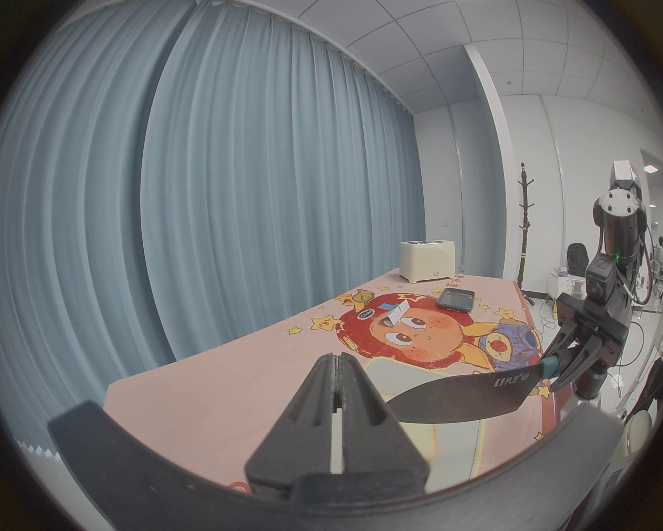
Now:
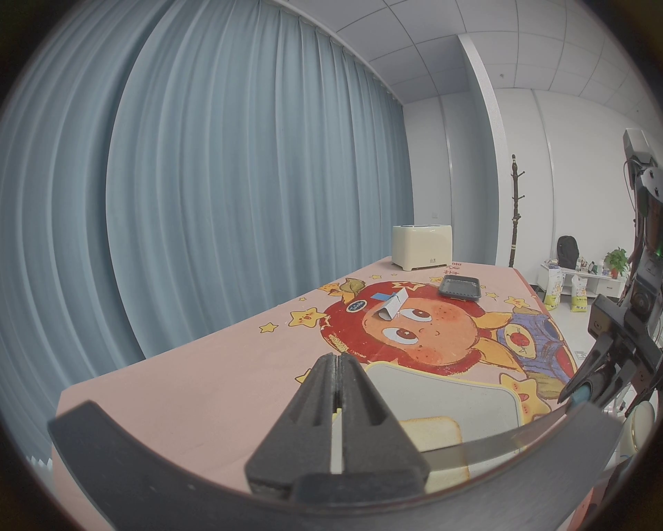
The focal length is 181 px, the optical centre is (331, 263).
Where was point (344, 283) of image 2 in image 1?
[356, 294]
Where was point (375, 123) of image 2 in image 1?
[386, 136]
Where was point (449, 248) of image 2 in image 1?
[451, 262]
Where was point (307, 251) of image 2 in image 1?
[322, 261]
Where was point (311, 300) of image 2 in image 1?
[329, 309]
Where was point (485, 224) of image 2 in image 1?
[495, 232]
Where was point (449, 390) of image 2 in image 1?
[429, 379]
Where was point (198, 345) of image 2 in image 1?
[237, 344]
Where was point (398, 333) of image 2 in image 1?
[397, 337]
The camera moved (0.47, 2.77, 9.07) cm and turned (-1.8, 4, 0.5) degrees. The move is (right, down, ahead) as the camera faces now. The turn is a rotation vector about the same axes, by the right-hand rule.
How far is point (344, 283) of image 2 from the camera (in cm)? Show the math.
Same point in image 1: (356, 294)
Lens distortion: small
Without the rotation = (356, 294) rotated by (1.8, -4, -0.5) degrees = (343, 288)
Shift in y = 288 - 283 = 5 px, too small to triangulate
Estimated depth: about 55.2 cm
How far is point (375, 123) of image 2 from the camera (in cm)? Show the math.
Same point in image 1: (386, 136)
Lens distortion: too large to triangulate
Estimated depth: about 165.2 cm
